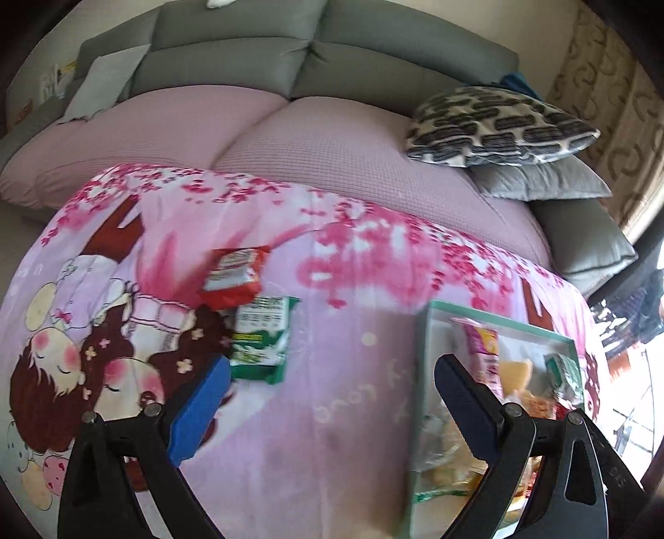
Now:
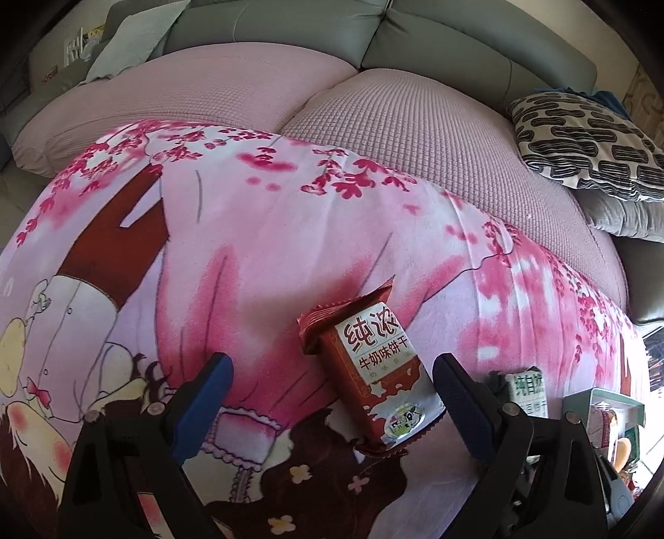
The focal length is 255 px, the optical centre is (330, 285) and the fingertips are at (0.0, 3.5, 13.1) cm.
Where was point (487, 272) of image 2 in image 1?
[328, 231]
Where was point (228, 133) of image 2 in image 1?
[177, 172]
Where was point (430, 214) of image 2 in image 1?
[290, 204]
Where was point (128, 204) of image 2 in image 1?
[121, 216]
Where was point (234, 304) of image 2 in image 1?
[174, 256]
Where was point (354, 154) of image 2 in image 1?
[251, 175]
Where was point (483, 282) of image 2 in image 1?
[323, 236]
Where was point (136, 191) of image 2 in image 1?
[125, 209]
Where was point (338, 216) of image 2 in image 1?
[231, 212]
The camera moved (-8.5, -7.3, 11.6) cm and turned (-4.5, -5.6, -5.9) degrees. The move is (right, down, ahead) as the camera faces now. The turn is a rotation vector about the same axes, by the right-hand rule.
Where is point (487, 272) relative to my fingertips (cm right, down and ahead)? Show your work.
Same point in image 1: (328, 231)
Lens distortion: too large to triangulate
Estimated depth ≈ 16.8 cm
Right of the camera ≈ 11.9 cm
Down from the camera ≈ -1.0 cm
Offset = (right, down, depth) - fingertips = (11.9, -1.0, 16.8) - (0.0, 3.5, 13.1) = (11.9, -4.5, 3.7) cm
Between the fingers? no
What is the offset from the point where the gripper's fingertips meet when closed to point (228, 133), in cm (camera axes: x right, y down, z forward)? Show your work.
Same point in image 1: (177, 172)
Lens distortion: too large to triangulate
Estimated depth ≈ 19.7 cm
Right of the camera ≈ -9.7 cm
Down from the camera ≈ -14.5 cm
Offset = (right, down, depth) - fingertips = (-9.7, -14.5, 19.7) - (0.0, 3.5, 13.1) = (-9.7, -18.0, 6.6) cm
Between the fingers? no
